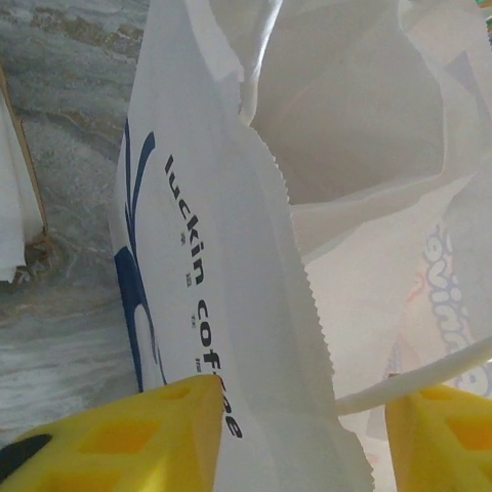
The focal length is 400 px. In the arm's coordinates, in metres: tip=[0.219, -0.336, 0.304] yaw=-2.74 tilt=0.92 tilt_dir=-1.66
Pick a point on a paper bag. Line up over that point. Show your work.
Paper bag: pixel (218, 302)
Spot straight below the gripper: (303, 397)
Offset right in the image ≈ -0.009 m
Offset up in the image ≈ 0.028 m
Image right, in the arm's axes = (cos(yaw), sin(yaw)) = (cos(-2.74), sin(-2.74)) = (-0.920, -0.391)
Image up, in the arm's axes = (-sin(yaw), cos(yaw)) = (0.391, -0.920)
Move = offset right × image right + offset up × image up = -0.009 × (-0.920, -0.391) + 0.028 × (0.391, -0.920) = (0.019, -0.022) m
Target = tip + move = (0.219, -0.336) + (0.019, -0.022) = (0.238, -0.358) m
Length of the move = √(0.019² + (-0.022)²) = 0.029 m
Lined up before the move (within 0.02 m)? 0.029 ≥ 0.02, so no
